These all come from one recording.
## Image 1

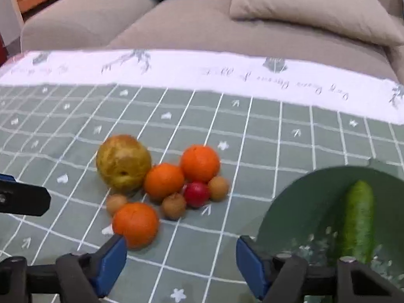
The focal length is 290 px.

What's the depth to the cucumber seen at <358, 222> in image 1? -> Approximately 21.5 centimeters.
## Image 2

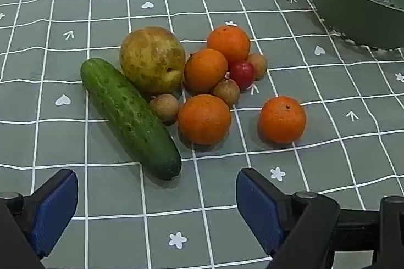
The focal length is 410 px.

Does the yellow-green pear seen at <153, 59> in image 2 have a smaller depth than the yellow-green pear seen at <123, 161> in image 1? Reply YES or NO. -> NO.
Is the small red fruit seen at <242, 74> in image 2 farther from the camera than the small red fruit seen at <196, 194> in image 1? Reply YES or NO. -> YES.
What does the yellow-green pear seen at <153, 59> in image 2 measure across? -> Approximately 6.1 centimeters.
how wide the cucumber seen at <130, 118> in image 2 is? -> Approximately 3.8 centimeters.
